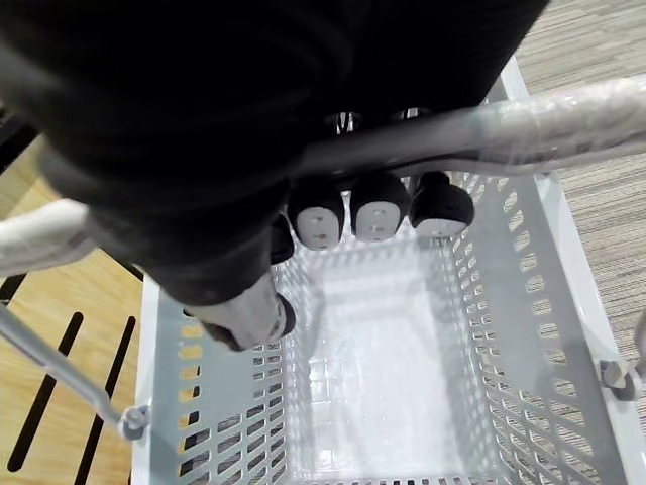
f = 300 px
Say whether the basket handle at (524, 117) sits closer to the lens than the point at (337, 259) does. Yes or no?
Yes.
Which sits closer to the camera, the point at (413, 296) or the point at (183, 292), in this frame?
point at (183, 292)
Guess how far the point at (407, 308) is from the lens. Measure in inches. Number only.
13.3
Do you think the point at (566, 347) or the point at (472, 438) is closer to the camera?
point at (566, 347)
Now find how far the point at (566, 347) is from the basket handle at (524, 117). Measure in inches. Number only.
5.0
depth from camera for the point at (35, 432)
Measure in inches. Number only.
13.8
